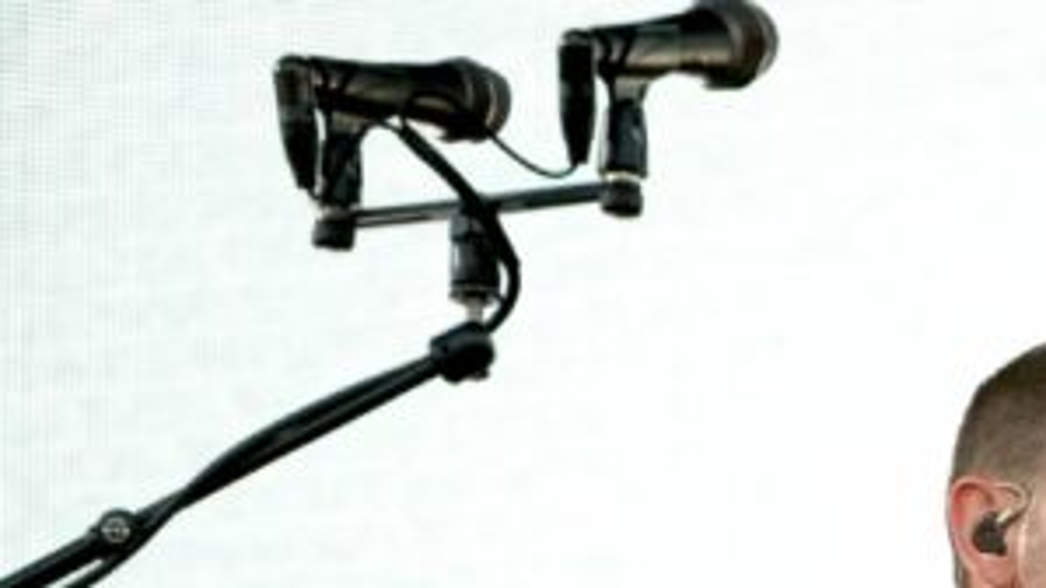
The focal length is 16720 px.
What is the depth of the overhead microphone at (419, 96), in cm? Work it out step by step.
Opposite edges: (276, 115), (509, 115)
Physical size across the line of sight ≈ 13.6 cm
Size in the image = 509 - 276 = 233 px
Depth = focal length × physical size / size in the image = 16720 × 13.6 / 233 = 975.9 cm
